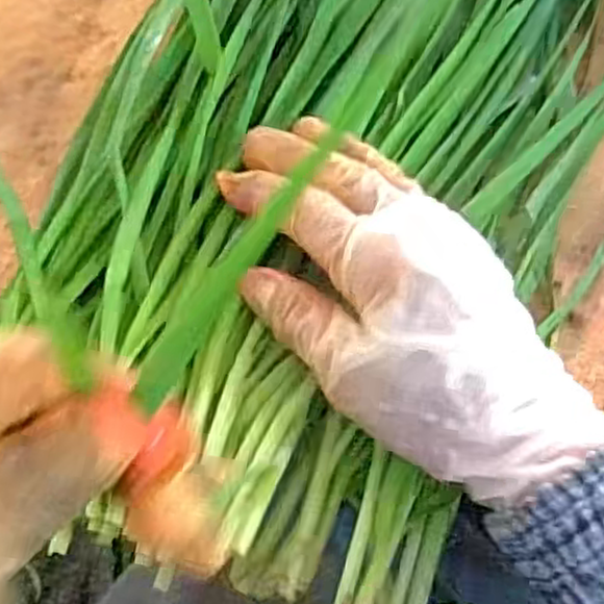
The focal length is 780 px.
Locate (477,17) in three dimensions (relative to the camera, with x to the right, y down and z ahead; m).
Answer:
(0.075, -0.119, 0.334)

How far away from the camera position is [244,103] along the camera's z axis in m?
0.306

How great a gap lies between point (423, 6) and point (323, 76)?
0.184ft

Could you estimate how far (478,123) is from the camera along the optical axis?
1.042 ft

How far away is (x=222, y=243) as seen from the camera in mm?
283

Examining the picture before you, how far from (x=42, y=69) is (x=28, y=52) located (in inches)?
0.50

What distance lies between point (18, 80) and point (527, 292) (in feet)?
0.822

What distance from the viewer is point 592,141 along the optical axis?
0.324m

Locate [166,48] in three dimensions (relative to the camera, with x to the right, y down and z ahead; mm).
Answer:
(-50, -94, 302)

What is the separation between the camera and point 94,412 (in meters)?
0.167

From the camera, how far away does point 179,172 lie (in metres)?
0.291

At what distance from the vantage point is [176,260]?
0.277 meters

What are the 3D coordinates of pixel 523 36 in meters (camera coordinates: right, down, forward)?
(0.094, -0.111, 0.332)

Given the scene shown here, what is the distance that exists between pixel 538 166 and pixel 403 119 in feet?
0.187

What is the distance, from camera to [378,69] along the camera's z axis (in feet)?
1.056

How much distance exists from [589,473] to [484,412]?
1.27 inches

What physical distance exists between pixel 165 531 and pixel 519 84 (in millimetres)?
236

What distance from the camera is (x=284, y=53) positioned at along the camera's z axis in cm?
31.8
